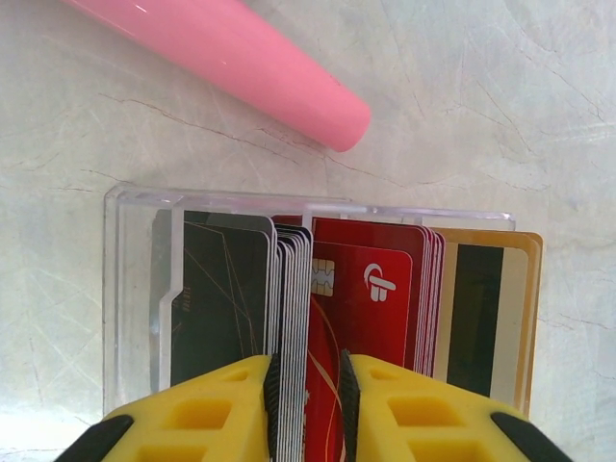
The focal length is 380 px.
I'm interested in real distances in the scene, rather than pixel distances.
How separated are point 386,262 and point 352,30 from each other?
0.109m

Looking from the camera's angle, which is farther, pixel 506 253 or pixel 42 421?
pixel 42 421

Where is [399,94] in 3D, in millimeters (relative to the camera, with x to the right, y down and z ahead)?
(44, -63, 172)

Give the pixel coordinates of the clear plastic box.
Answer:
[135,289]

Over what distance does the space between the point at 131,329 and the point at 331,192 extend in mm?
94

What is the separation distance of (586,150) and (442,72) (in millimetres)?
127

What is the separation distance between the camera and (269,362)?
8.4 cm

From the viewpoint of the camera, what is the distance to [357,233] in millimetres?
108

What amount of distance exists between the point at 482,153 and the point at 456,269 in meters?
0.118

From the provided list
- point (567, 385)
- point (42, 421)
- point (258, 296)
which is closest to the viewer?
point (258, 296)

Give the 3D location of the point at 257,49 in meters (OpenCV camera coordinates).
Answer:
(-0.014, -0.057, 0.117)

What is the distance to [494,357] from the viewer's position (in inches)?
3.99

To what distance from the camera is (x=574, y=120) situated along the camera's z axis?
227 mm

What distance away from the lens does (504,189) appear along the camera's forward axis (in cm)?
20.7

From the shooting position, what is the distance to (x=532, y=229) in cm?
22.1

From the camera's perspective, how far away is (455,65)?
0.605ft

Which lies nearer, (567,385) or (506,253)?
(506,253)

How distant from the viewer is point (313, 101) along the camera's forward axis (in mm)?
130
